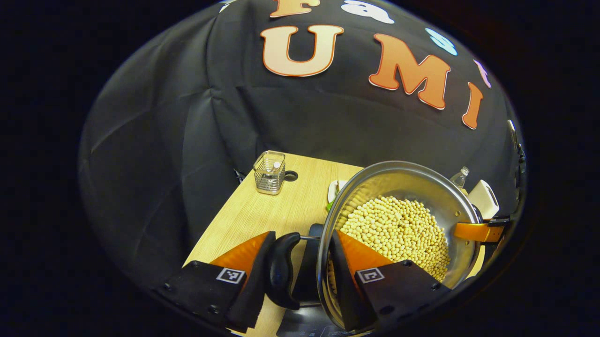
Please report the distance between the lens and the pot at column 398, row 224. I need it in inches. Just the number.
6.9
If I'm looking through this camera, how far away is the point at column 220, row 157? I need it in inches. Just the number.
27.9
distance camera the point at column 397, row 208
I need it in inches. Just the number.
7.7
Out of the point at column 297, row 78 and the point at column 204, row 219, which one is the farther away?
point at column 204, row 219
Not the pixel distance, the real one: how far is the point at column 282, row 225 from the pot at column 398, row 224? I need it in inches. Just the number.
9.2
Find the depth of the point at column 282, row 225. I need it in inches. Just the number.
12.1
